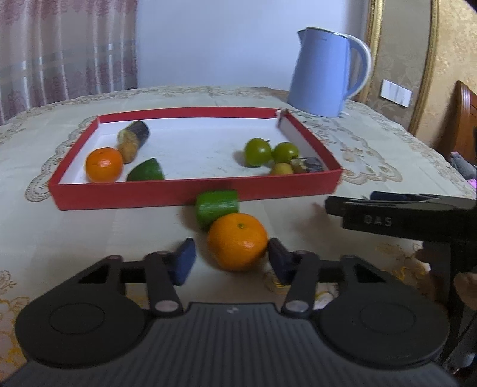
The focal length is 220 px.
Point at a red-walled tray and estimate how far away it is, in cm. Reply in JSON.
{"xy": [212, 125], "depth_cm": 34.6}
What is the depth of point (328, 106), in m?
0.49
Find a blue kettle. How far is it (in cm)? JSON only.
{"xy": [318, 89], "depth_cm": 47.3}
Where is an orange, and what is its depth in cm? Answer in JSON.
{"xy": [237, 239], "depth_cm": 13.8}
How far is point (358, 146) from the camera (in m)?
0.37
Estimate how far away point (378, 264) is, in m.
0.16
